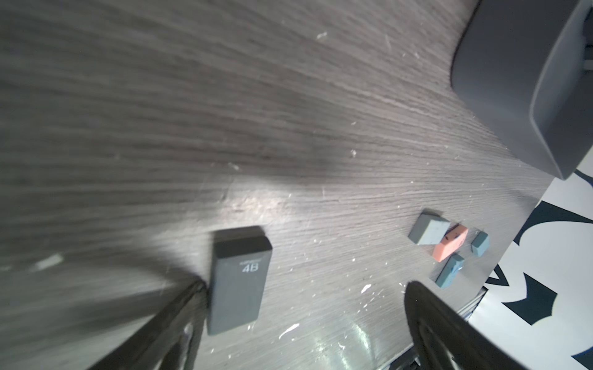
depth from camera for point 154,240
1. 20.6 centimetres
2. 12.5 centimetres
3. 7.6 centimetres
3. 7.6 centimetres
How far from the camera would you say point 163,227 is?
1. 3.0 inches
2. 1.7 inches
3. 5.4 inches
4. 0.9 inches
1. 3.0 inches
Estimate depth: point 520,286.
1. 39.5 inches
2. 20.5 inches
2. 20.5 inches
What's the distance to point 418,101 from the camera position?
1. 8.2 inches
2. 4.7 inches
2. 4.7 inches
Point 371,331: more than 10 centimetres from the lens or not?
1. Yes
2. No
1. Yes
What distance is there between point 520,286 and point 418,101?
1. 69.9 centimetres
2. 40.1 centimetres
1. 69.9 centimetres
